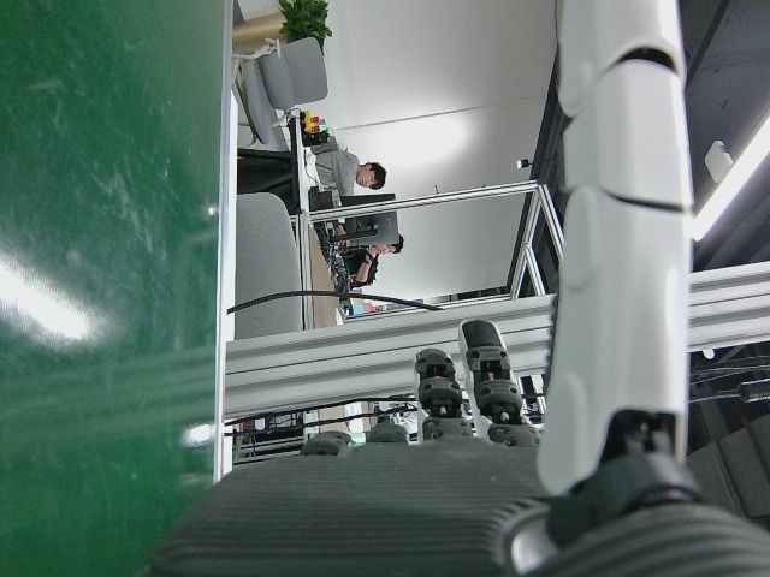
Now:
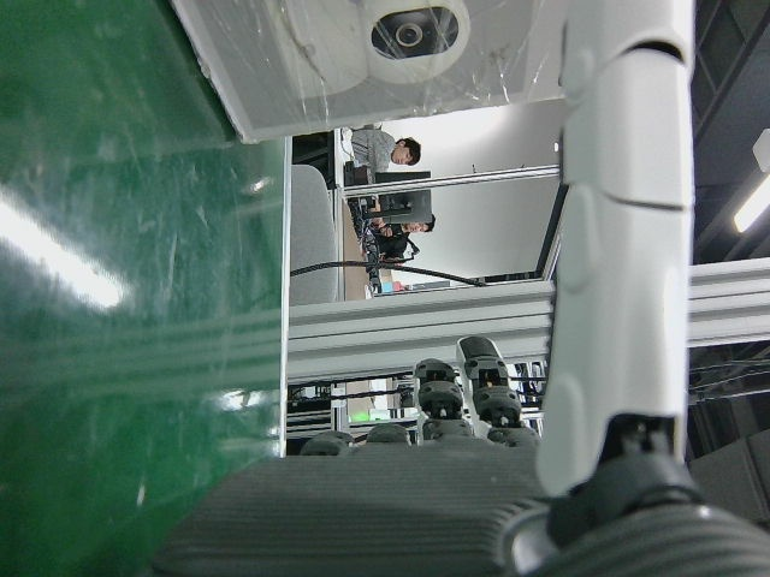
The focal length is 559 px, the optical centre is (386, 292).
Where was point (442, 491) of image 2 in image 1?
on the gripper
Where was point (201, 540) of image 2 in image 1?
on the gripper
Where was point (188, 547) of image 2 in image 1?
on the gripper
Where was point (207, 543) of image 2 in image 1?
on the gripper
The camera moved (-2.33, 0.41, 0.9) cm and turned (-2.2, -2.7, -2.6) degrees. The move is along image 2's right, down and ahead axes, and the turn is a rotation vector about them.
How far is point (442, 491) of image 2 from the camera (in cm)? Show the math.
Same point in image 1: it moves with the camera, so can't triangulate
Depth by eye ≈ 8.7 cm
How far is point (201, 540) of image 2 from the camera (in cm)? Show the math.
Same point in image 1: it moves with the camera, so can't triangulate
Depth by eye ≈ 8.2 cm
